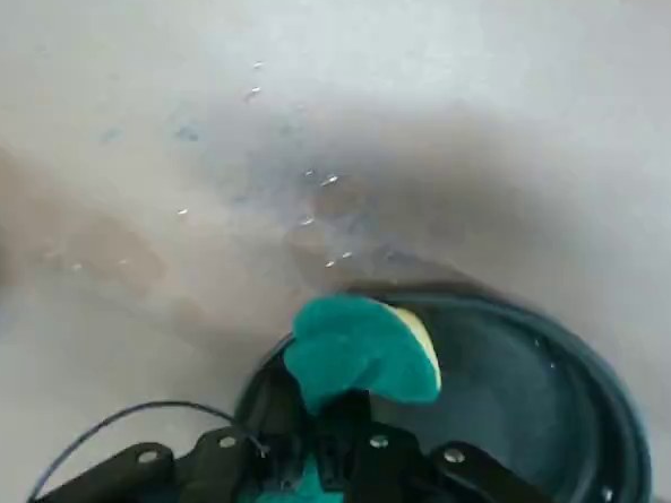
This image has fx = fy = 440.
1. Find the difference in distance from the camera, the pan near (x=545, y=397) versus pixel (x=342, y=399).
0.054 meters.
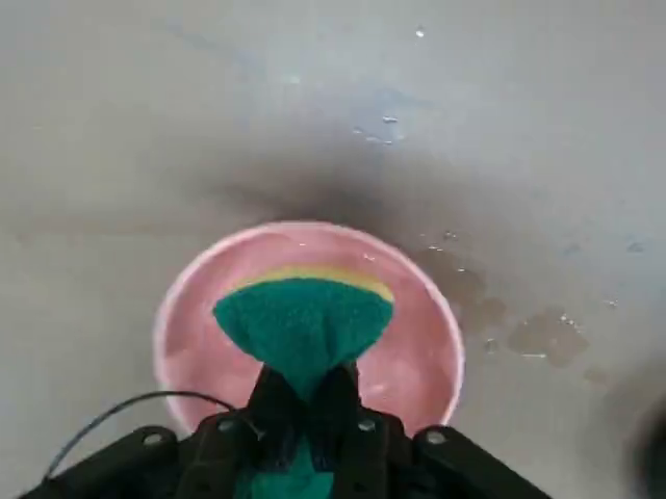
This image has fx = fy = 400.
2. Find the difference in distance from the camera, pixel (x=626, y=95) versus the sponge near (x=304, y=324).
0.053 meters.
